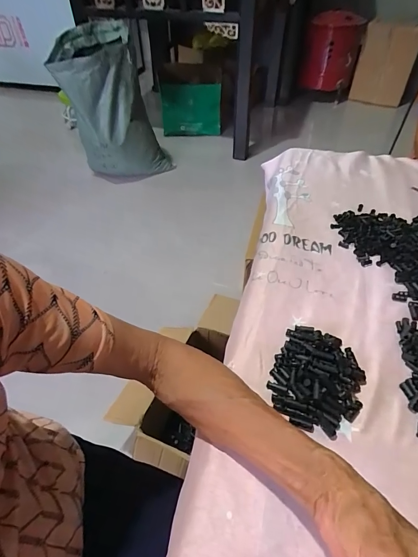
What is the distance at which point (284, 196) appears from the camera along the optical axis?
655 mm

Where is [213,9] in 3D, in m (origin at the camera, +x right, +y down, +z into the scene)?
(0.018, -1.048, 1.303)

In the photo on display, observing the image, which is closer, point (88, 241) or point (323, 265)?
point (323, 265)

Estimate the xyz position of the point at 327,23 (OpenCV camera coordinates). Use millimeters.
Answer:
(778, -1672, 2194)

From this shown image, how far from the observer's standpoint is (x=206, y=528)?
296 mm

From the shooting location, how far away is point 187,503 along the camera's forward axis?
0.315 meters

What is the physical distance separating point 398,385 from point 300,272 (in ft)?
0.653

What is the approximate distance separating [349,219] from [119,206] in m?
1.545

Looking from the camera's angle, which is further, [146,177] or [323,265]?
[146,177]

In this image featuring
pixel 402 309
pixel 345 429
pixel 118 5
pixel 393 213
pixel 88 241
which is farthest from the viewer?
pixel 88 241

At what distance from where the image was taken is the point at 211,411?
330 mm

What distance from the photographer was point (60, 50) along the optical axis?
130.5 cm

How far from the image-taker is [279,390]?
0.379m

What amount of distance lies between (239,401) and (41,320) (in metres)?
0.195

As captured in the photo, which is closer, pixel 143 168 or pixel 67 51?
pixel 67 51

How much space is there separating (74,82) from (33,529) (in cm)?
146.4

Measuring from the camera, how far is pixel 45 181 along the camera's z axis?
6.756 feet

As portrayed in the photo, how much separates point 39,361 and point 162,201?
5.093 ft

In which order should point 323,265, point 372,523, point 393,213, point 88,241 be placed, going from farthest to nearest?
1. point 88,241
2. point 393,213
3. point 323,265
4. point 372,523

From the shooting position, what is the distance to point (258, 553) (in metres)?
0.282

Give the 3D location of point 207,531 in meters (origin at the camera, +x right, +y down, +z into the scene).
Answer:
(-0.001, 0.223, 0.295)

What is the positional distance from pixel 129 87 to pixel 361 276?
52.42 inches

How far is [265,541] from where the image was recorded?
0.287m
